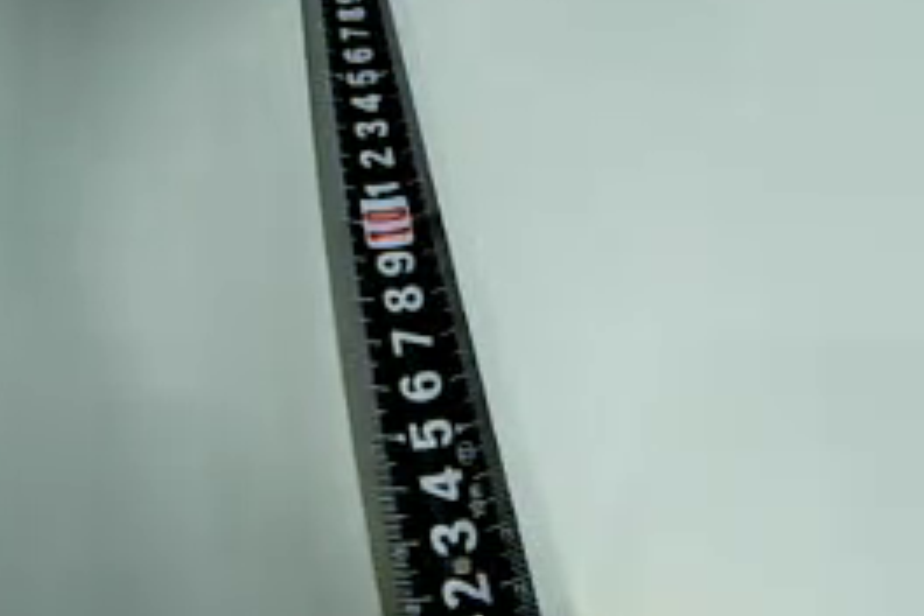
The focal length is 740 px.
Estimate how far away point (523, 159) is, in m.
0.184
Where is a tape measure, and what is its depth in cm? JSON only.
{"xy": [449, 540], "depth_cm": 12.6}
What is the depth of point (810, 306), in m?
0.159
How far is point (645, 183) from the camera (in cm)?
17.9
